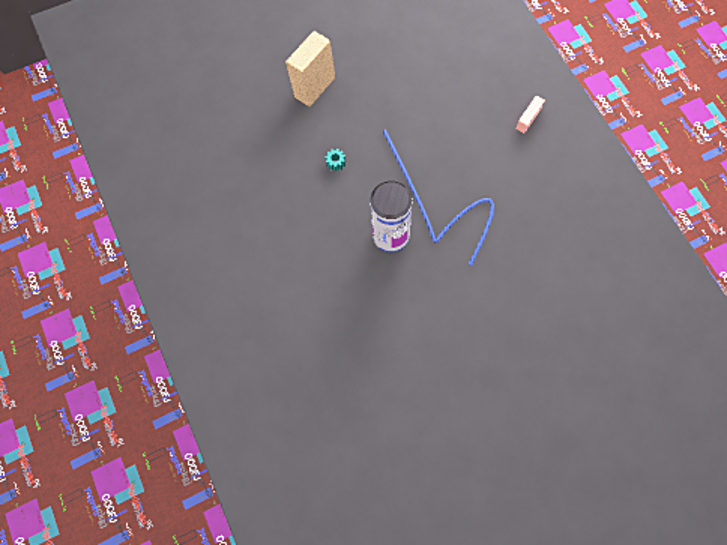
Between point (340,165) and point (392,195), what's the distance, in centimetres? 17.6
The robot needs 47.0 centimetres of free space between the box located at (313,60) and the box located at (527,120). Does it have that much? no
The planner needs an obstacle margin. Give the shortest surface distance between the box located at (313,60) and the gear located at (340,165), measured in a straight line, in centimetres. 9.2
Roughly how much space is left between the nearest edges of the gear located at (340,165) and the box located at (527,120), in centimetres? 26.9
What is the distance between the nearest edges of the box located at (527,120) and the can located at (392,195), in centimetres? 23.7
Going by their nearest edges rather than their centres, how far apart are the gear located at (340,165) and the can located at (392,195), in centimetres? 10.4
